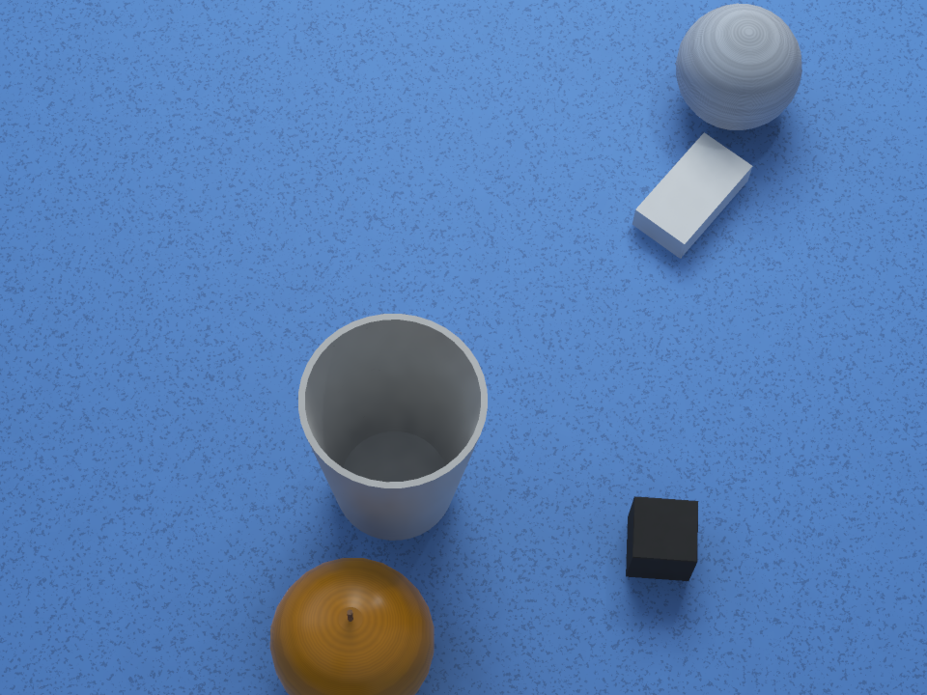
Question: How far does the block at pixel (691, 195) lie from the point of view of this shot?
Answer: 99.5cm

Question: distance from the block at pixel (691, 195) to the cup at pixel (393, 420)?
Answer: 20.1cm

Question: What distance separates the ball at pixel (739, 67) from the camera?
Answer: 97.6cm

Question: Need to know the nearer one: pixel (446, 468) or pixel (667, 417).
Answer: pixel (446, 468)

Question: How far into the scene is the cube at pixel (661, 539), counting from the camera?
Answer: 90.1cm

Question: How far away from the viewer does the cup at pixel (393, 420) sit?
Answer: 93.9cm

Question: What is the depth value of pixel (299, 681)?
Answer: 84.6cm

